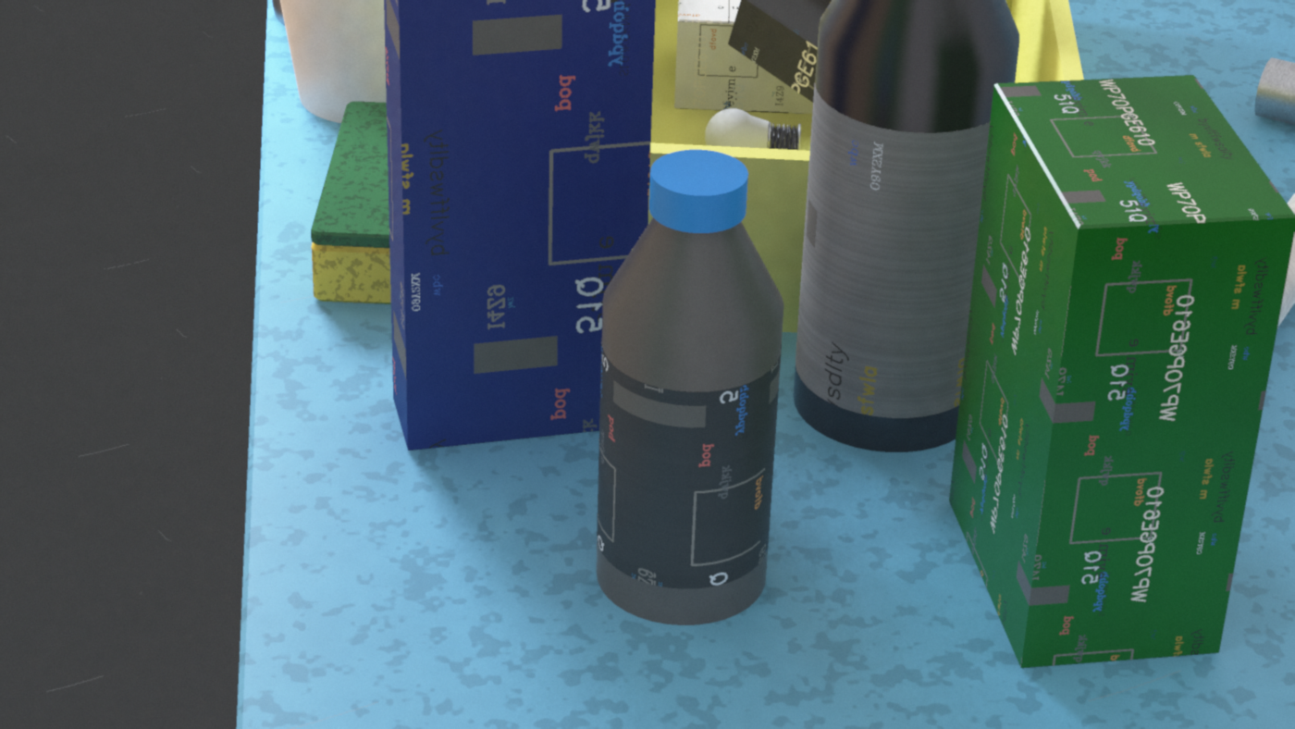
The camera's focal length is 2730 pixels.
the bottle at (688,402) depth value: 85.0 cm.
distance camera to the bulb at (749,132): 115.0 cm.
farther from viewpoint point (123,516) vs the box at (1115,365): Point (123,516).
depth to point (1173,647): 88.8 cm.
